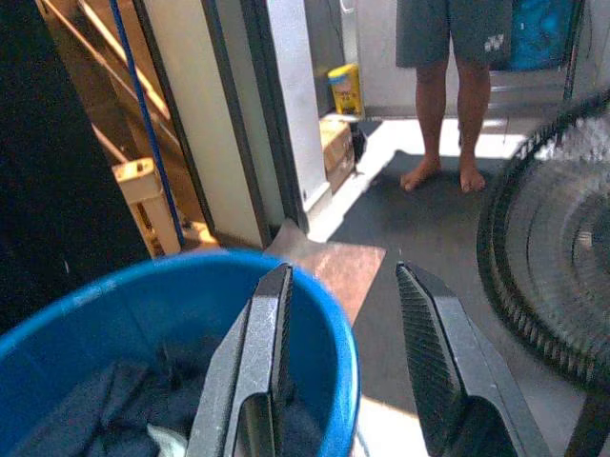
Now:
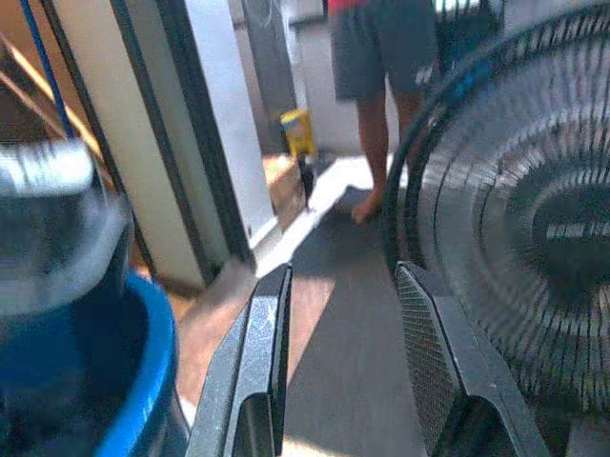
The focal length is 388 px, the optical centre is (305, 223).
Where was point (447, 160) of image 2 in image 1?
[555, 180]
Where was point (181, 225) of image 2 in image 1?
[245, 188]
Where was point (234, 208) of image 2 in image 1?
[293, 172]
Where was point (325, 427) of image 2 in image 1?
[379, 384]
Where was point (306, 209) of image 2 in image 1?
[354, 173]
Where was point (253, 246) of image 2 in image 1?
[306, 209]
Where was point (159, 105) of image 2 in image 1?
[232, 71]
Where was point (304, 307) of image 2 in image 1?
[356, 272]
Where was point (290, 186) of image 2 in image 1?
[342, 150]
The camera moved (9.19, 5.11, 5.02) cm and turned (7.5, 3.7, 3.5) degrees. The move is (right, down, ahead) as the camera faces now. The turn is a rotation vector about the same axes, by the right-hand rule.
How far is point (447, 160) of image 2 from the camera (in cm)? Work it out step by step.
In image 1: (555, 180)
Lens distortion: small
Without the rotation = (555, 180) rotated by (-7.5, -3.7, -3.5) degrees = (518, 218)
Shift in x = 518 - 447 = 71 px
Pixels from centre = 518 - 305 = 213 px
Depth = (focal length * move right - pixels from centre * move ahead) / shift = (388 * 9.19 - 213 * 5.02) / 71 = (3565.72 - 1069.26) / 71 = 2496.46 / 71 = 35.2 cm
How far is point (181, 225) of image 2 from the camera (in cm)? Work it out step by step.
In image 1: (245, 188)
Lens distortion: small
Without the rotation = (245, 188) rotated by (-7.5, -3.7, -3.5) degrees = (219, 243)
Shift in x = 219 - 181 = 38 px
Pixels from centre = 219 - 305 = -86 px
Depth = (focal length * move right - pixels from centre * move ahead) / shift = (388 * 9.19 - (-86) * 5.02) / 38 = (3565.72 - (-431.72)) / 38 = 3997.44 / 38 = 105.2 cm
